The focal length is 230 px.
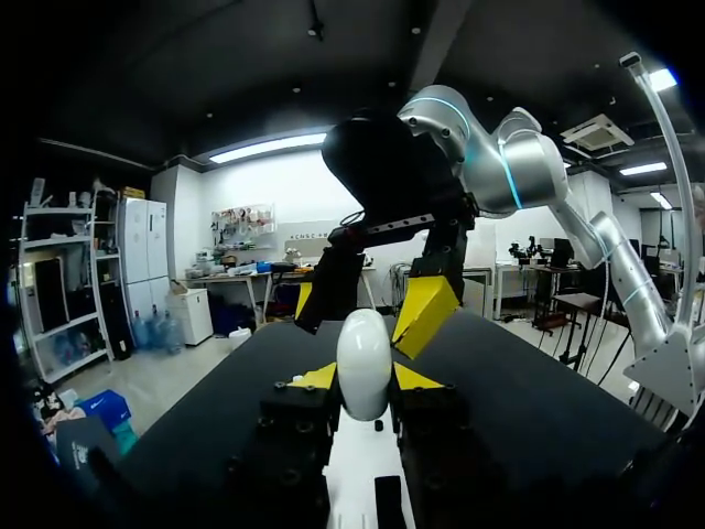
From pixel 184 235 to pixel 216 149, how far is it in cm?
139.4

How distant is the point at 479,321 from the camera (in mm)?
632

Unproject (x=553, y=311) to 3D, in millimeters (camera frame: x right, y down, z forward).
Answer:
(2783, 509, 2661)

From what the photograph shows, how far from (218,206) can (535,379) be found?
4.069 metres

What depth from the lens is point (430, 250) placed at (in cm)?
12.6

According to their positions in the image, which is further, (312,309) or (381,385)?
(312,309)

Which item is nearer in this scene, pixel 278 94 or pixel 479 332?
pixel 479 332

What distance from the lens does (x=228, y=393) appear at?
304 millimetres

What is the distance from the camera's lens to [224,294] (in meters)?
2.944

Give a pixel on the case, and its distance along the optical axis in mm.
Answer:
(365, 346), 99 mm

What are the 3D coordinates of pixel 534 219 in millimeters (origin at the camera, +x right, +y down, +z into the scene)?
(2800, -973, 3104)

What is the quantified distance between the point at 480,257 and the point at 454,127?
3.049 metres

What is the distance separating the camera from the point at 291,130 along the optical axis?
2551 millimetres

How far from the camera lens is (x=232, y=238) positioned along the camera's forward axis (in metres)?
3.066

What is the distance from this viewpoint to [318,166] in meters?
3.047

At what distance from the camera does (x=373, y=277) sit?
3.166 m

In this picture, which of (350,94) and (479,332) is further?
(350,94)

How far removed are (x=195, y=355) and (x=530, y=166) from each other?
2736 mm
